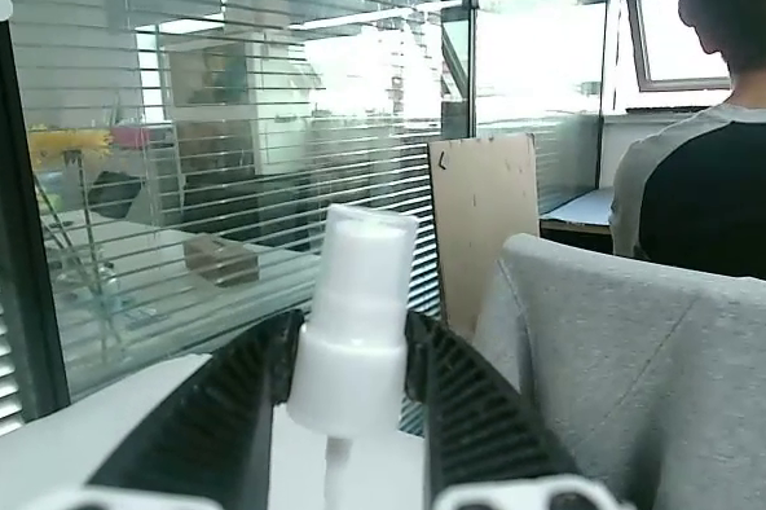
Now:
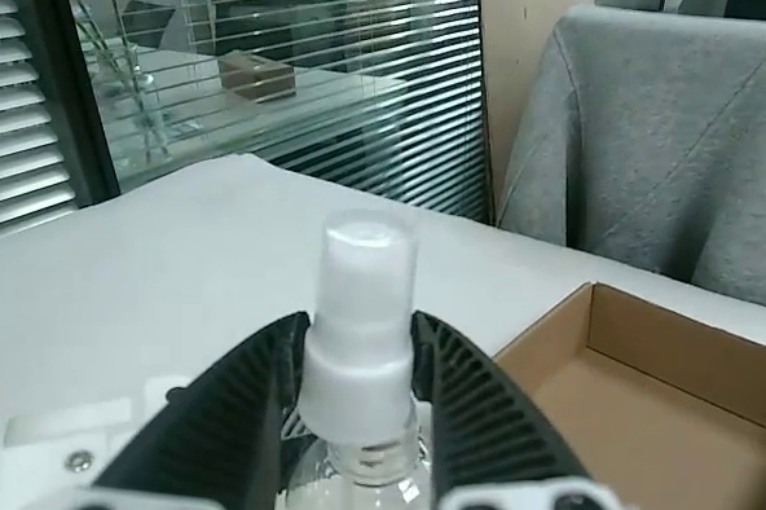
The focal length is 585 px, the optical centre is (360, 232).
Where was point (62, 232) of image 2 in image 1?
[4, 453]
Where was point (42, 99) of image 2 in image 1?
[0, 310]
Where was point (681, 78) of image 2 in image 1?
[616, 317]
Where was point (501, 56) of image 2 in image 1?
[454, 241]
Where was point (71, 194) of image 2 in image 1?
[19, 406]
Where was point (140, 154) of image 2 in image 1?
[95, 353]
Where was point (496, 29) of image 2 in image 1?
[448, 217]
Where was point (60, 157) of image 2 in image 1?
[11, 367]
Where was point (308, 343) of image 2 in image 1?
moved
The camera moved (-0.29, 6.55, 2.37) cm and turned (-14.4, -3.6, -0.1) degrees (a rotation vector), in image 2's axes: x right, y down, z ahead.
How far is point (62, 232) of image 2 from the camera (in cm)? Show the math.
Match in image 1: (4, 453)
Lens distortion: small
Corrected for the turn = (4, 453) rotated by (14.4, 3.6, 0.1) degrees = (71, 291)
Disparity in y = 291 - 232 = 59 px
Pixels from centre = 291 - 232 = 59 px
Depth = (focal length × move down - pixels from centre × move ahead) / disparity = (585 × 6.55 - 59 × 2.37) / 59 = (3831.75 - 139.83) / 59 = 3691.92 / 59 = 62.6 cm
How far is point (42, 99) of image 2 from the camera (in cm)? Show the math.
Match in image 1: (0, 310)
Lens distortion: small
Corrected for the turn = (0, 310) rotated by (14.4, 3.6, 0.1) degrees = (49, 161)
Disparity in y = 161 - 99 = 62 px
Pixels from centre = 161 - 232 = -71 px
Depth = (focal length × move down - pixels from centre × move ahead) / disparity = (585 × 6.55 - (-71) × 2.37) / 62 = (3831.75 - (-168.27)) / 62 = 4000.02 / 62 = 64.5 cm
